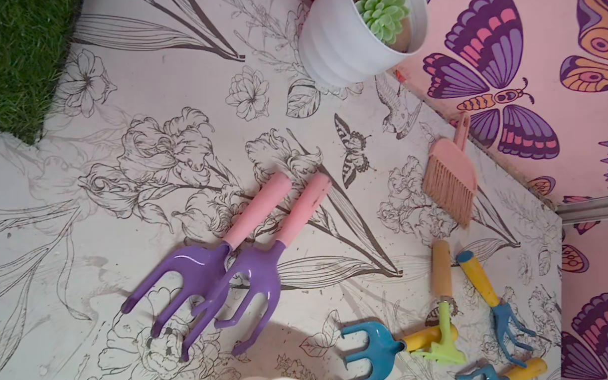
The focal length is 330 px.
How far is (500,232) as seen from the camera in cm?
63.5

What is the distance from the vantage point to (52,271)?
257 mm

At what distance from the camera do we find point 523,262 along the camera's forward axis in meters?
0.656

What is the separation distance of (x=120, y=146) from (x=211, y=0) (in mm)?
201

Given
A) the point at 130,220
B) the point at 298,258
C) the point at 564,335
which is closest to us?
the point at 130,220

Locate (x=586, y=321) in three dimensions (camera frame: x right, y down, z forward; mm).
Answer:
(557, 250, 702)

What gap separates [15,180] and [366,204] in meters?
0.385

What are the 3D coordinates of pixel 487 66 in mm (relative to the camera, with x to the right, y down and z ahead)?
(268, -167, 547)

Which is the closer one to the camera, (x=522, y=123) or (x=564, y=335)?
(x=522, y=123)

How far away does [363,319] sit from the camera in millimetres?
424

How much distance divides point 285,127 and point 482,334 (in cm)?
44.0

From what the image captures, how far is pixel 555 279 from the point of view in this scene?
709 mm

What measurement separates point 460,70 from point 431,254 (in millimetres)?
269

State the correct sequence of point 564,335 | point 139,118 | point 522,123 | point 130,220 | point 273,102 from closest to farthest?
point 130,220, point 139,118, point 273,102, point 522,123, point 564,335

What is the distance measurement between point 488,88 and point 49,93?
23.35 inches

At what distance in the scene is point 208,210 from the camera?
34.5cm

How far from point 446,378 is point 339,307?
0.706 feet

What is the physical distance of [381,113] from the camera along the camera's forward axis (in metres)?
0.524

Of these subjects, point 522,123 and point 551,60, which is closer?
point 551,60

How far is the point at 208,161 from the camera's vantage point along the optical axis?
35.7cm

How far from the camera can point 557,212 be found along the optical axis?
80.5 cm

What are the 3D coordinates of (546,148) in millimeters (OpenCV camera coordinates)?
(435, -66, 665)

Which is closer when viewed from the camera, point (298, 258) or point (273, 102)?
point (298, 258)
